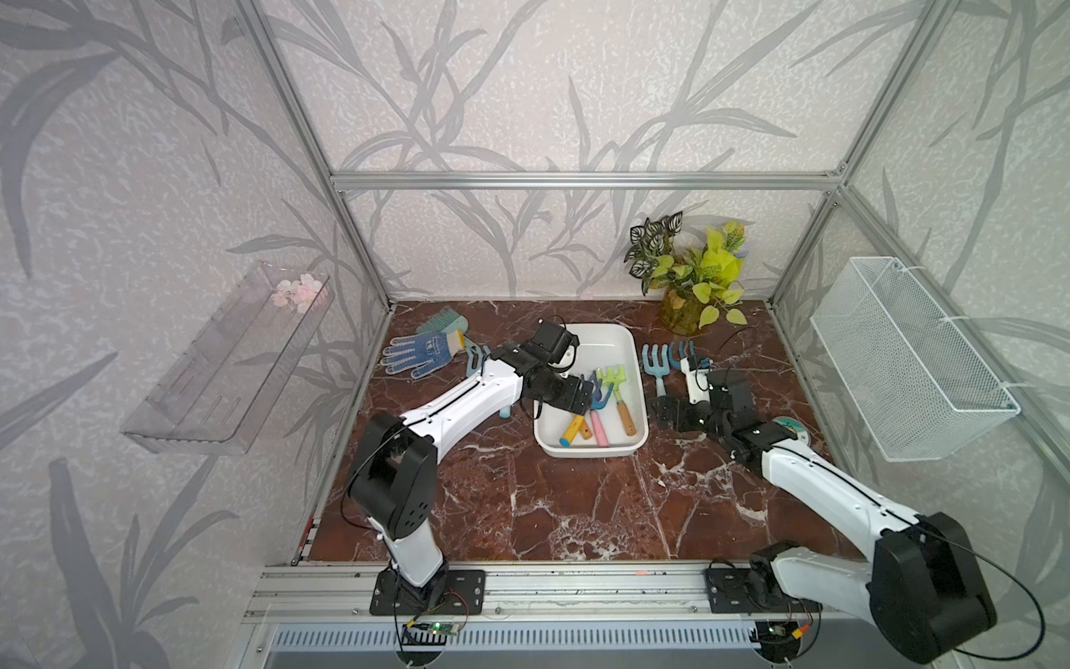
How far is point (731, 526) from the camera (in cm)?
83.2
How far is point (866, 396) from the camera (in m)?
0.784
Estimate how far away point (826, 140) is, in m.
0.910
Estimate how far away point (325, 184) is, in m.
0.939
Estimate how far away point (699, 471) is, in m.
0.897
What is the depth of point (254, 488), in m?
0.760
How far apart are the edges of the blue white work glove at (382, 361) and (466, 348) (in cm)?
22.8
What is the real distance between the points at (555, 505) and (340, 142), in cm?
91.3
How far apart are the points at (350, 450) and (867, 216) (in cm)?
125.2
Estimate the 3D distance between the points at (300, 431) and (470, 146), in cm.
72.9
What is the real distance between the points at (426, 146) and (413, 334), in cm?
49.0
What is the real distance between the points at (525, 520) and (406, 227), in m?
0.776
